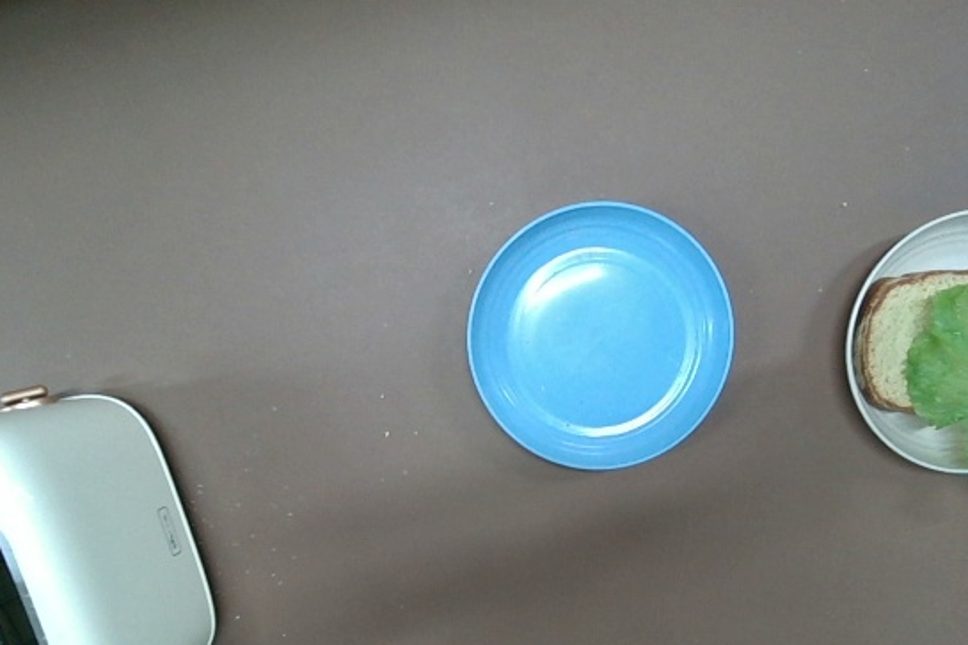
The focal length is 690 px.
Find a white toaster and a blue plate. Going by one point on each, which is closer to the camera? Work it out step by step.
White toaster: pixel (55, 537), depth: about 39.8 cm
Blue plate: pixel (601, 318), depth: about 52.6 cm
Comparison: 39.8 < 52.6
Closer: white toaster
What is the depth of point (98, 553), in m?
0.424
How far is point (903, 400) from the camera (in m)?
0.518
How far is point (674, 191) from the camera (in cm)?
52.2
